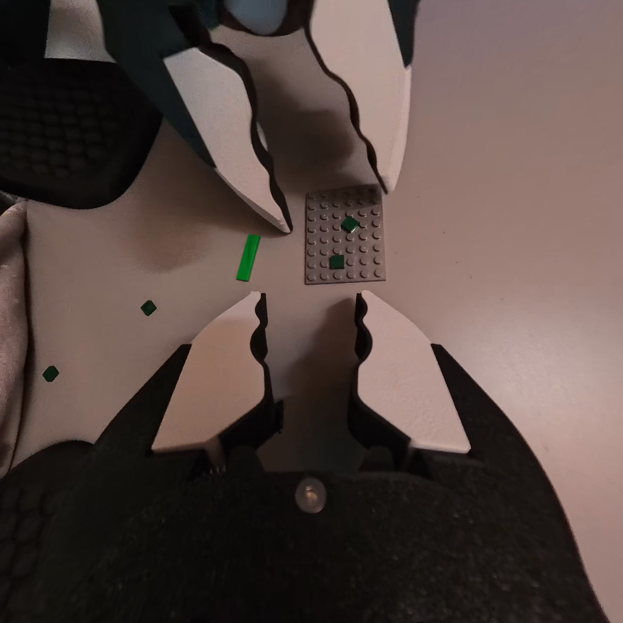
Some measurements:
Prompt: Is it the case that the point at (156,98) is closer to the camera than the point at (557,132)? (yes/no)
Response: Yes

Prompt: Depth estimate for the point at (334,198), please.
Response: 17.2cm.

Prompt: Compared with the point at (284,389), is the point at (373,613) farther from the camera? (yes/no)
Response: No

Prompt: How long would a straight line from the point at (373,613) to the point at (251,182) be?
Response: The distance is about 15.2cm.

Prompt: Check the photo: how much farther is the point at (441,42) than the point at (251,182)?
Response: The point at (441,42) sits 4.7cm further back.

Prompt: Give me the direct distance from the point at (557,132) to the point at (156,98).
Response: roughly 21.4cm

